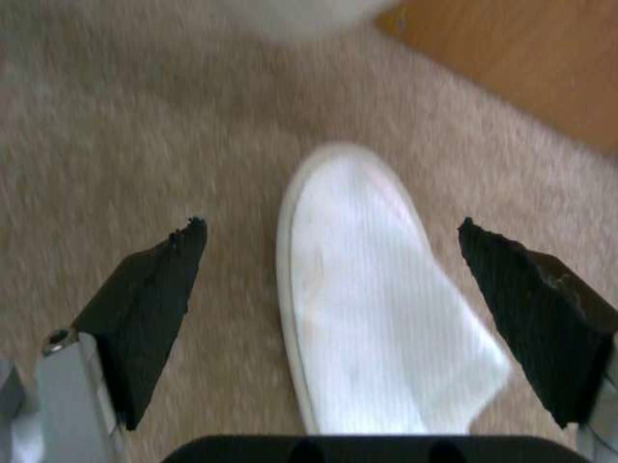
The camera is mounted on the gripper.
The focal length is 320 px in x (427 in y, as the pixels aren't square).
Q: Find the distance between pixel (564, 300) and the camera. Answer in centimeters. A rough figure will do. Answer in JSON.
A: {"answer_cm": 8}
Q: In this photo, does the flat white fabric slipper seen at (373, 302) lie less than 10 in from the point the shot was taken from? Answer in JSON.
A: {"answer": true}
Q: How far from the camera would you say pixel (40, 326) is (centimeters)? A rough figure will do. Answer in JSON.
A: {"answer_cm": 15}
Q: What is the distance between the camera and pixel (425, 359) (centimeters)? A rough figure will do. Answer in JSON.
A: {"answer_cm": 17}
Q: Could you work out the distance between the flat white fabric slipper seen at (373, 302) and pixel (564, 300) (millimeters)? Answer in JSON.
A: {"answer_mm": 105}
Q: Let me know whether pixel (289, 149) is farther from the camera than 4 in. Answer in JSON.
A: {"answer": true}
